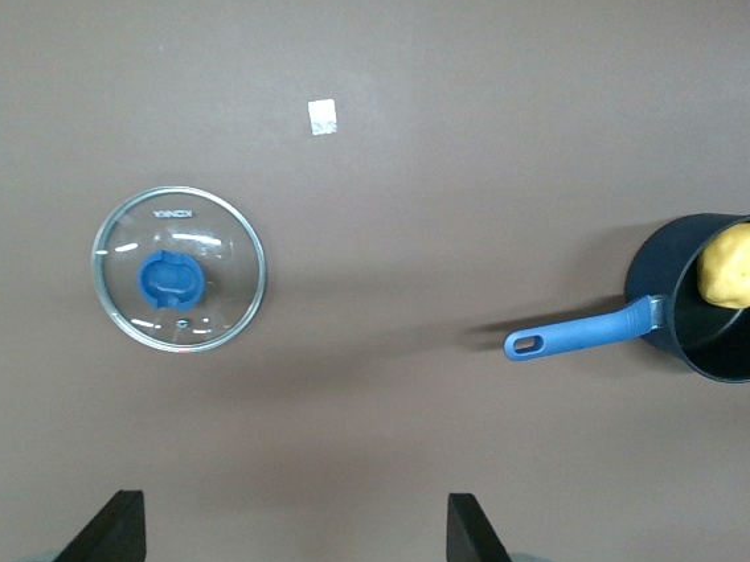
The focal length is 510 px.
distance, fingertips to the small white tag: 0.414 m
